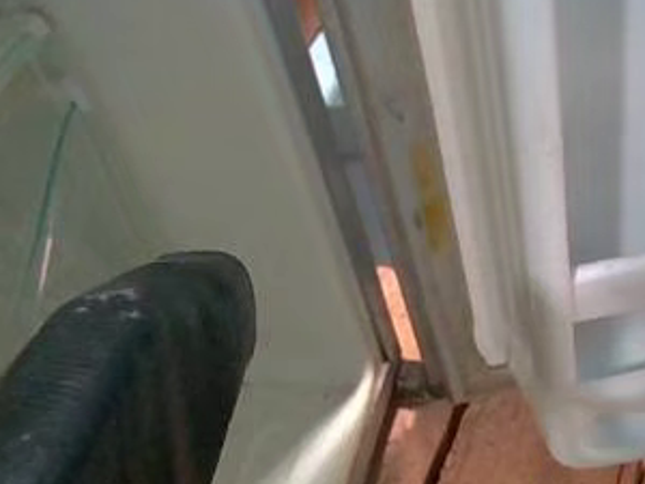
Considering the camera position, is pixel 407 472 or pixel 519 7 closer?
pixel 519 7

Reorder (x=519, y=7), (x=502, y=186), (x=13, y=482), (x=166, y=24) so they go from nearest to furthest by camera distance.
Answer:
(x=13, y=482) < (x=519, y=7) < (x=502, y=186) < (x=166, y=24)

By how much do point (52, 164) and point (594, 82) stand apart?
0.699ft

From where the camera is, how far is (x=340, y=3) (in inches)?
11.69

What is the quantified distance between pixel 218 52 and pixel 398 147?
76 millimetres

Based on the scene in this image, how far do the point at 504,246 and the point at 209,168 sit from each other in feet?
0.486

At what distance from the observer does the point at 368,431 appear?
461mm

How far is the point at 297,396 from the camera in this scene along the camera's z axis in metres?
0.471

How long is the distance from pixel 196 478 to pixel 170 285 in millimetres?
19

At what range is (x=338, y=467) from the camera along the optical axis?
444 mm

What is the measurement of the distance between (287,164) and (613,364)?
0.152 meters

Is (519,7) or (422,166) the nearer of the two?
(519,7)

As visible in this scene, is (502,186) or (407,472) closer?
(502,186)

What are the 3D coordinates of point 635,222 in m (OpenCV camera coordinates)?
(0.138, -0.009, 0.372)

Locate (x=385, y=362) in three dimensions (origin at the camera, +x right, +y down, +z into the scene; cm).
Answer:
(3.5, 6.5, 47.4)

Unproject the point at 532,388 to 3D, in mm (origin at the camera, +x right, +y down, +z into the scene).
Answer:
(81, 56, 330)

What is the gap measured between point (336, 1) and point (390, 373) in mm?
237

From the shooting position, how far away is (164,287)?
0.084 metres

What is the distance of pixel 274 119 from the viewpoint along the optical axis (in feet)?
1.133

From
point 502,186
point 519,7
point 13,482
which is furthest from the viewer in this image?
point 502,186

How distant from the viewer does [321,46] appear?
327 mm

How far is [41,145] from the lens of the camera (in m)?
0.357

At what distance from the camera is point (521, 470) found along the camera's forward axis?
47.7 centimetres
